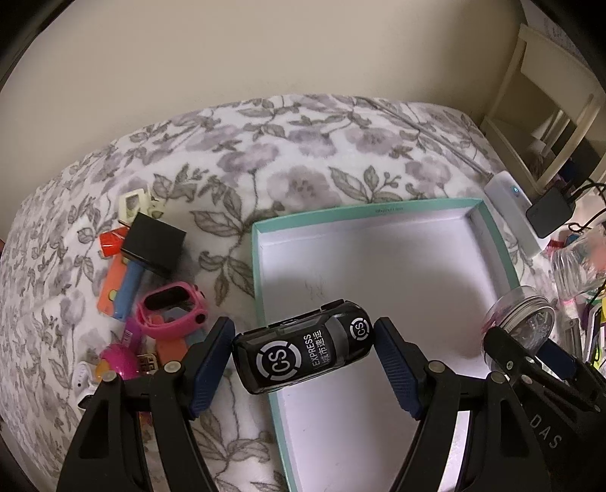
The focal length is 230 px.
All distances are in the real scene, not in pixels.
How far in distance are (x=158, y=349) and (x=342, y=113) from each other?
34.6 cm

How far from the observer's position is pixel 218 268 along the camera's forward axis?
18.9 cm

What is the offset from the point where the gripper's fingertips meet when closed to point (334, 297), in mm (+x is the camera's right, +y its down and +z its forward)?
(25, -6, 45)

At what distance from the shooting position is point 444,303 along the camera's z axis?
17.0cm

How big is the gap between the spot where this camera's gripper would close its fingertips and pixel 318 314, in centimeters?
2.9

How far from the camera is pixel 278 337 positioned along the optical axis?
93 mm

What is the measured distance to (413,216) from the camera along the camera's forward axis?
194 mm

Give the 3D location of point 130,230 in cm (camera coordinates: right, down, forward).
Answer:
(-14.0, -2.4, 15.2)

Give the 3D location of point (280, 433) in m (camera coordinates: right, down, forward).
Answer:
(-0.013, 0.109, 0.117)

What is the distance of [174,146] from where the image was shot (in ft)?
0.852

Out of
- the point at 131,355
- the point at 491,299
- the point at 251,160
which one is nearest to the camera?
the point at 131,355

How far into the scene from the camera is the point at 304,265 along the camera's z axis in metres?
0.186

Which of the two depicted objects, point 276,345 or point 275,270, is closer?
point 276,345

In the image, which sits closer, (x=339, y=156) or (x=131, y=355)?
(x=131, y=355)

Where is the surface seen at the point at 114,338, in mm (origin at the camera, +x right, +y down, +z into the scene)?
(-182, 77, 162)

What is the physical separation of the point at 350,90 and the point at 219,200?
0.298m

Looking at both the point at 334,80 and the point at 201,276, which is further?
the point at 334,80

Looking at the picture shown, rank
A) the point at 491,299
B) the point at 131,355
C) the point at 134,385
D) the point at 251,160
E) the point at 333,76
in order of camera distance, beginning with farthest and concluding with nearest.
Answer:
the point at 333,76
the point at 251,160
the point at 491,299
the point at 131,355
the point at 134,385

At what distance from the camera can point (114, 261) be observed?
17.3cm

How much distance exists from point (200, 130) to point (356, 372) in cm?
34.4

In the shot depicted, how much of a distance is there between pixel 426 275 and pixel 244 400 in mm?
179

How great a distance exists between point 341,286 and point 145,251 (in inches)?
6.28

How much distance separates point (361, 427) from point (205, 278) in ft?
0.565

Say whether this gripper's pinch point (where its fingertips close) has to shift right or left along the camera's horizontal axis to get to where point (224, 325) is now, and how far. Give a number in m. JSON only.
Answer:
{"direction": "left", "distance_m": 0.035}

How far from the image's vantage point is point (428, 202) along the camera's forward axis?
180 millimetres

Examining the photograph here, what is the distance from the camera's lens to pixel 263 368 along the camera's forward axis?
87 millimetres

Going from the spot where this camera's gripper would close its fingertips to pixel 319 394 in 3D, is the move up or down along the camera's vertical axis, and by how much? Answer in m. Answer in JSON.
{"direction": "down", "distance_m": 0.061}
